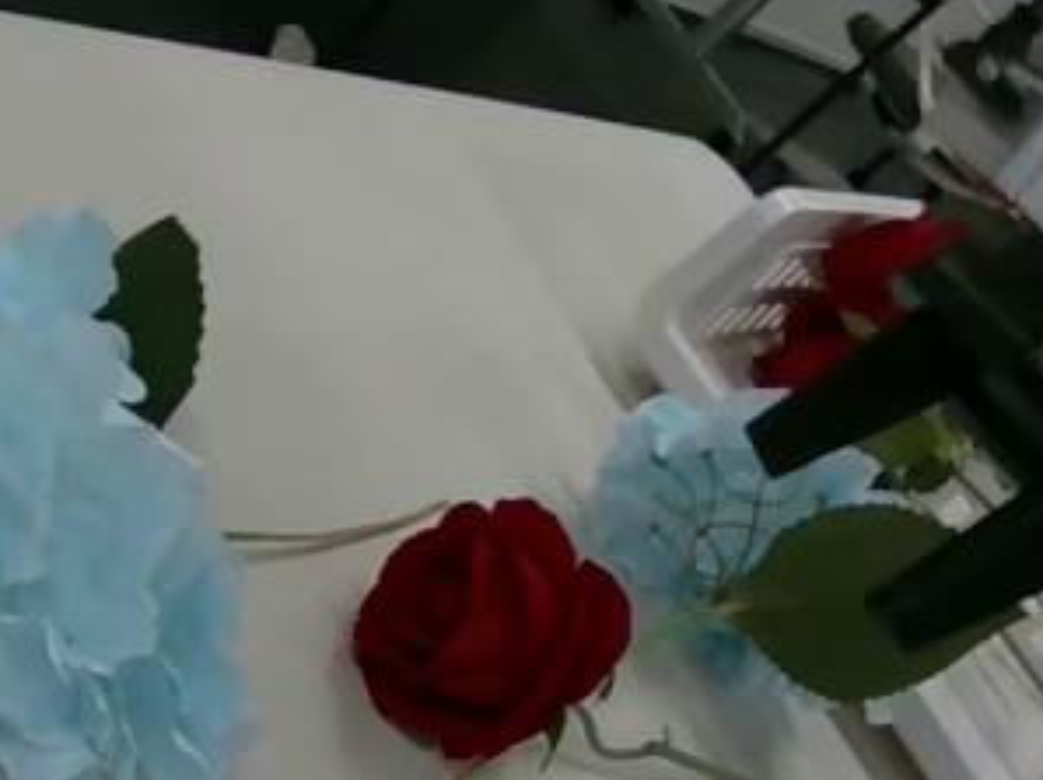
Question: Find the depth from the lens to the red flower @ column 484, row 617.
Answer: About 44 cm from the camera.

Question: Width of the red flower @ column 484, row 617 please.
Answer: Maybe 9 cm.

